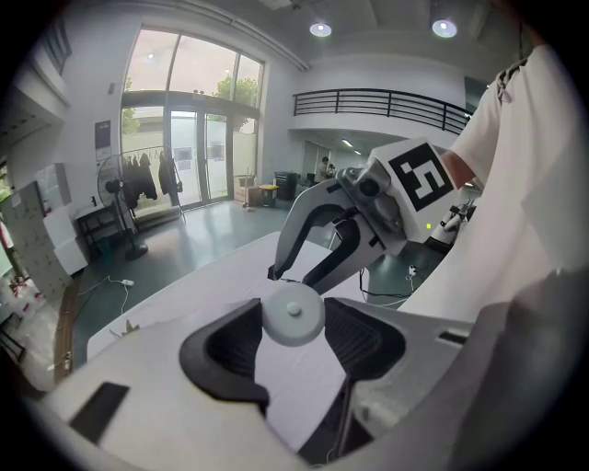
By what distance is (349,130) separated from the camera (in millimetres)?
3418

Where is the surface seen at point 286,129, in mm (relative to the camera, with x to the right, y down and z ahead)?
(-230, -3755, 4331)

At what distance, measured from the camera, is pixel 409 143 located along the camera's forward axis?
0.094 m

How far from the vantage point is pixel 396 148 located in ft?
0.321

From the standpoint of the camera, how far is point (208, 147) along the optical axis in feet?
9.312

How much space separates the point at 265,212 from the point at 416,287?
3290 millimetres

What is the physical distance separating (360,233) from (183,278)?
67.2 centimetres

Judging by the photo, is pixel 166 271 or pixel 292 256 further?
pixel 166 271

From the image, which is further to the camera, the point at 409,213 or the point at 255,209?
the point at 255,209

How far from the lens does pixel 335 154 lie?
697.3cm

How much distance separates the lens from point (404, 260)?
6.513 ft

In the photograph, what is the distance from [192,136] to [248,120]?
5.854 ft

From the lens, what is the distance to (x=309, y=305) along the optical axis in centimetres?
9.4

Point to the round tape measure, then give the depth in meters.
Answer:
(292,315), 0.085 meters

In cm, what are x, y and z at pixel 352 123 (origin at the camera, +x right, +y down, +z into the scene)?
(172.0, -320.0, 325.8)

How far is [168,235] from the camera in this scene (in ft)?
6.630

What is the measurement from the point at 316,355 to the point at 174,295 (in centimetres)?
54.0

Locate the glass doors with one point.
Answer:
(190, 156)
